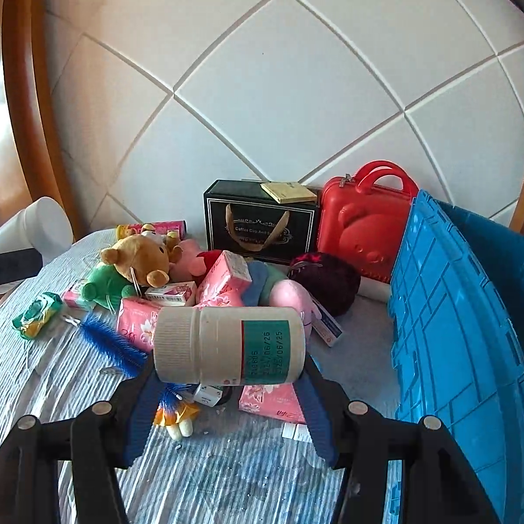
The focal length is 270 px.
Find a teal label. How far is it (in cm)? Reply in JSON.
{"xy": [265, 339], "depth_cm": 9.9}
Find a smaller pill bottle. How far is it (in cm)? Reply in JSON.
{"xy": [209, 345], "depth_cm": 9.9}
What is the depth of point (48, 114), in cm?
58.9
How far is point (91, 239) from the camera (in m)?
0.842
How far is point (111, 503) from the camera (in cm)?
4.2
